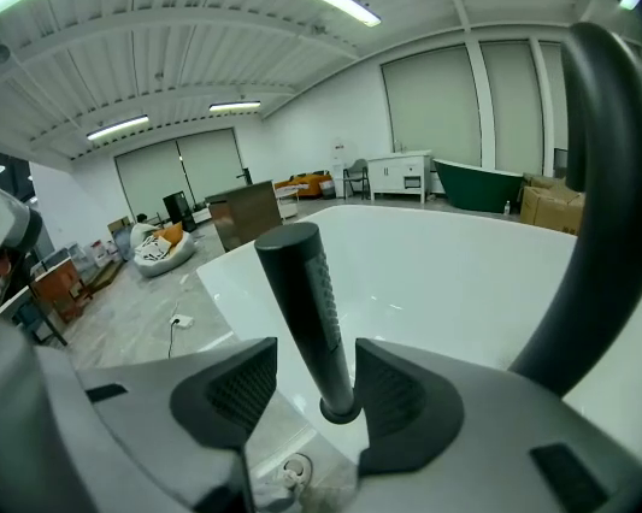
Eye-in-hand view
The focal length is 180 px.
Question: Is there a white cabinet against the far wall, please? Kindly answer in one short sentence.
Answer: Yes, there is a white cabinet against the far wall.

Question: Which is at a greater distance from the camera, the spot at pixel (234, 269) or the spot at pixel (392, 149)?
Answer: The spot at pixel (392, 149)

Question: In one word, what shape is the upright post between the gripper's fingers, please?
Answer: Cylindrical

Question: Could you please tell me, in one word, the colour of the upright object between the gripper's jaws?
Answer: Black

